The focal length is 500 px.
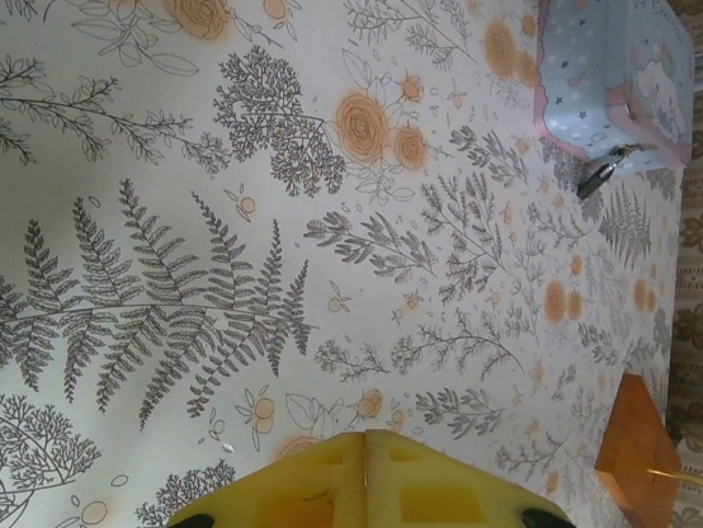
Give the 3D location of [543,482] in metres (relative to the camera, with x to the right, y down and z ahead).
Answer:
(0.170, 0.194, 0.428)

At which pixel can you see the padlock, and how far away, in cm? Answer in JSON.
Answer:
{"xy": [602, 175], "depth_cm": 45.2}

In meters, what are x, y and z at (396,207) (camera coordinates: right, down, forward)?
(0.028, -0.035, 0.308)

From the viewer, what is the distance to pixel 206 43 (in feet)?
0.74

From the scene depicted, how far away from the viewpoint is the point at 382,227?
30.0 cm

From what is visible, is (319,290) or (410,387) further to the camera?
(410,387)

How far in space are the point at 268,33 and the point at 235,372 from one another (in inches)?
6.59

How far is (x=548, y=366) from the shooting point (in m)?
0.43

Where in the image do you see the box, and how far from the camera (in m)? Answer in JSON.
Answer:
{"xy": [614, 66], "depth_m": 0.373}

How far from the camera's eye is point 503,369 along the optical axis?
1.262 feet

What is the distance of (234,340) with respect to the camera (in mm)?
233

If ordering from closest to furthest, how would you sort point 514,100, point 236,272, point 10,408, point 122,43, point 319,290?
point 10,408 < point 122,43 < point 236,272 < point 319,290 < point 514,100

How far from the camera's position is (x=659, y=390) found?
0.63 meters

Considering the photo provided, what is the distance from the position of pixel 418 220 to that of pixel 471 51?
14.1 cm

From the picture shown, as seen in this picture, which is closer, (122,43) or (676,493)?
(122,43)

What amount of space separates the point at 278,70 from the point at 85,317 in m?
0.15

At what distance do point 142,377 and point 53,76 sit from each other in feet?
0.40

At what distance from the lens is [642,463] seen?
0.54m

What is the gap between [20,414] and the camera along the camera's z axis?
0.18m
